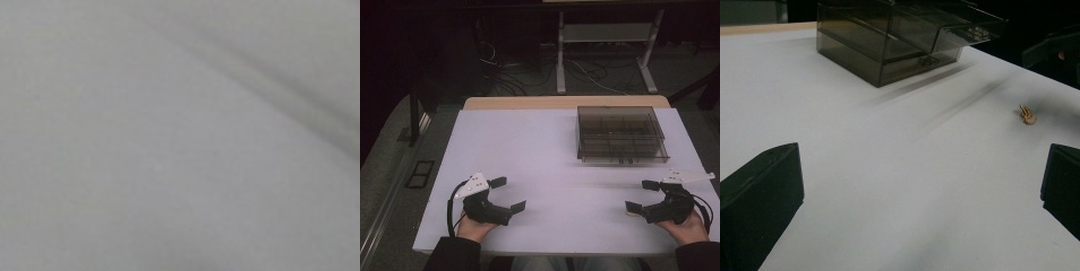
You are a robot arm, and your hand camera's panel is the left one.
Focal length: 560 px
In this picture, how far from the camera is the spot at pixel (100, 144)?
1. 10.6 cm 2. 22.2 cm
2.

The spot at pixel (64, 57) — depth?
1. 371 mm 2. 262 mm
2.

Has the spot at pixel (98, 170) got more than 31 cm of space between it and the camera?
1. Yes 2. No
2.

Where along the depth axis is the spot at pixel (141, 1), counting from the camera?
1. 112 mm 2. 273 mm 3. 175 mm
2.

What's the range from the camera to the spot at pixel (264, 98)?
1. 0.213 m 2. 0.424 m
1.

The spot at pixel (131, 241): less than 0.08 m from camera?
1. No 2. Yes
1.

